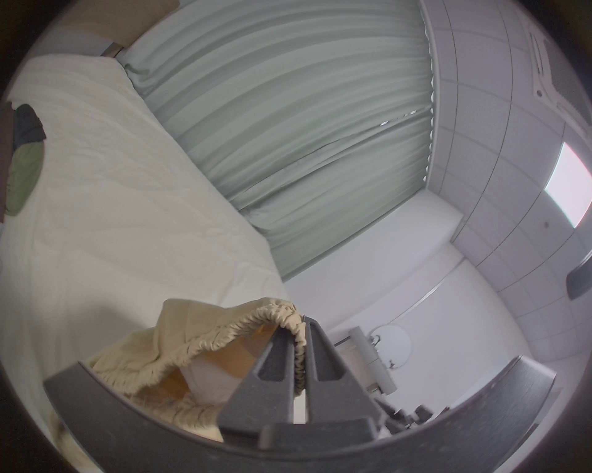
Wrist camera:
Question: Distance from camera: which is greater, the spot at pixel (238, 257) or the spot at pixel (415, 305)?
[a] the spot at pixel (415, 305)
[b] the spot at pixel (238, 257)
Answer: [a]

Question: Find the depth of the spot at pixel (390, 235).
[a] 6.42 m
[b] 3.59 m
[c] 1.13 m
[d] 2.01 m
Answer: [d]

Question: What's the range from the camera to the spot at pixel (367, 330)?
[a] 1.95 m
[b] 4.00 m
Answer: [a]

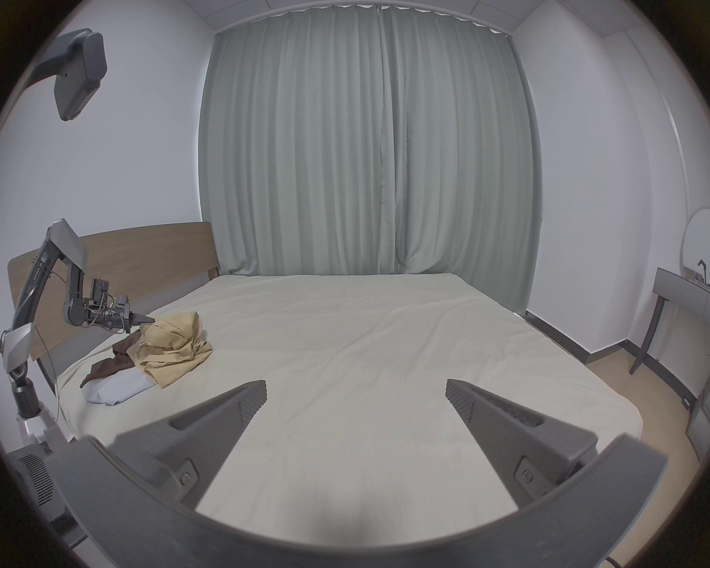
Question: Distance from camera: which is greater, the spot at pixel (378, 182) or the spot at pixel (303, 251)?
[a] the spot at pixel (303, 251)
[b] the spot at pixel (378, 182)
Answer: [a]

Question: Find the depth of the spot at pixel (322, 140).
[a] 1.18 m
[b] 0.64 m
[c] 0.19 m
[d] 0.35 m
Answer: [a]

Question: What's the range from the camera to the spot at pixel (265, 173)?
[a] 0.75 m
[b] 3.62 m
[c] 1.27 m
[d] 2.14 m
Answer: [c]

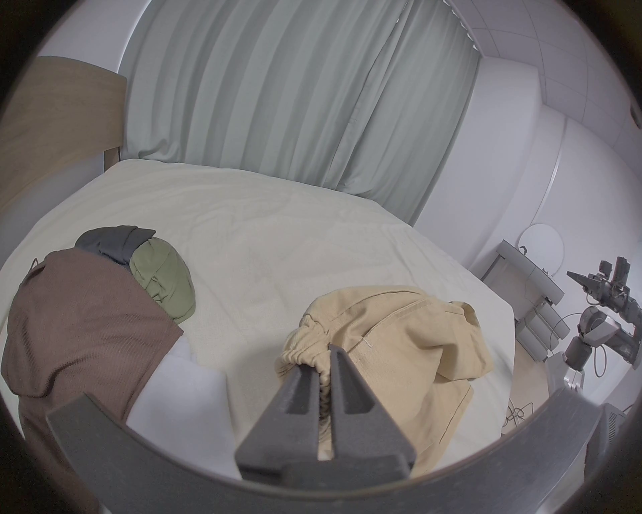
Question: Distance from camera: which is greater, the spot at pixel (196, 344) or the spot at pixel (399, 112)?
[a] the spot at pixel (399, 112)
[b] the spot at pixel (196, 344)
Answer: [a]

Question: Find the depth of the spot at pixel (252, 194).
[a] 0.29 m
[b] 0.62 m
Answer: [b]

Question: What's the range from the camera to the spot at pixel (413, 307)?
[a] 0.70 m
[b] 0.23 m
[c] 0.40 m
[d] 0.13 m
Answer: [d]

